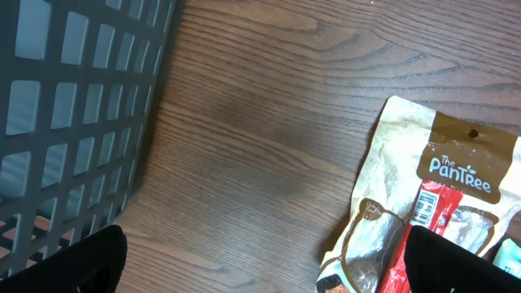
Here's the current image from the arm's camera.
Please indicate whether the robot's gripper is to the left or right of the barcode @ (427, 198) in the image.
Left.
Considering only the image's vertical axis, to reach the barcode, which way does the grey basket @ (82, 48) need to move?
Down.
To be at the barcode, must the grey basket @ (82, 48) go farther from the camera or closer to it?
Farther.
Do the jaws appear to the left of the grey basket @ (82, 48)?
No.
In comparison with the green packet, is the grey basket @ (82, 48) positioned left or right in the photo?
Left.
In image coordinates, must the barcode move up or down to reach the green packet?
Down.
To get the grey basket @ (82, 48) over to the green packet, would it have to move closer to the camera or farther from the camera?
Farther.
